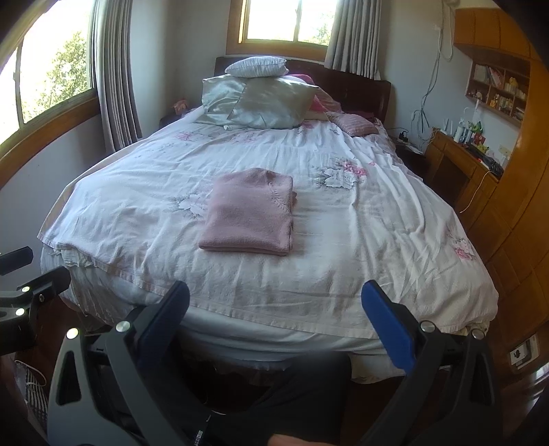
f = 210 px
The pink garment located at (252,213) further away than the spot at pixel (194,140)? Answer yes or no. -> no
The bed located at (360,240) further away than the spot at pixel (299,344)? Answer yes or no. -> yes
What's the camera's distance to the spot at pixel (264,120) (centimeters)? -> 111.9
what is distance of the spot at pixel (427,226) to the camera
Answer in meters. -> 0.596
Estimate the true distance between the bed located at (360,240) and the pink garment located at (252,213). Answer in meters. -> 0.290
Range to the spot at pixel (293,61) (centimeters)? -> 159.0
